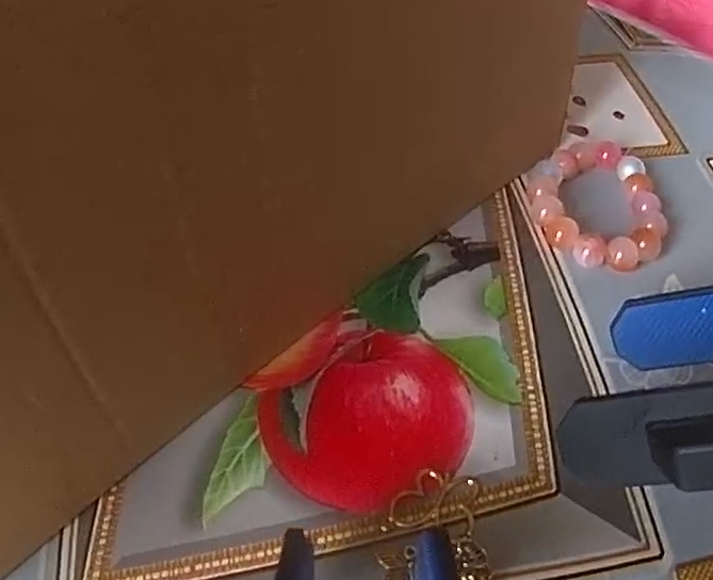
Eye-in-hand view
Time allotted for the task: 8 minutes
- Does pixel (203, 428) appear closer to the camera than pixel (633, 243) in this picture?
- yes
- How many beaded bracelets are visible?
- There is one beaded bracelet visible.
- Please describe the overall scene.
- A large brown cardboard object covers the upper left of the view, above a surface printed with red apples, green leaves and gold-patterned borders. A bracelet of pink, orange and white beads lies to the right, near blue and dark grey objects that are partly in view. A gold-coloured metal ornament with looped wire rests near the bottom.
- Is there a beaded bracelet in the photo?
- Yes, a beaded bracelet is lying on the surface at the upper right.
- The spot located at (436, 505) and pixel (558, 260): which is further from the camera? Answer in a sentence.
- Comparing how far the spot located at (436, 505) and pixel (558, 260) are from the camera, the farther is pixel (558, 260).
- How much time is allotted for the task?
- 8 minutes
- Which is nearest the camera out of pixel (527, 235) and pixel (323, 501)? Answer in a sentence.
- Comparing how far pixel (527, 235) and pixel (323, 501) are from the camera, the nearer is pixel (323, 501).
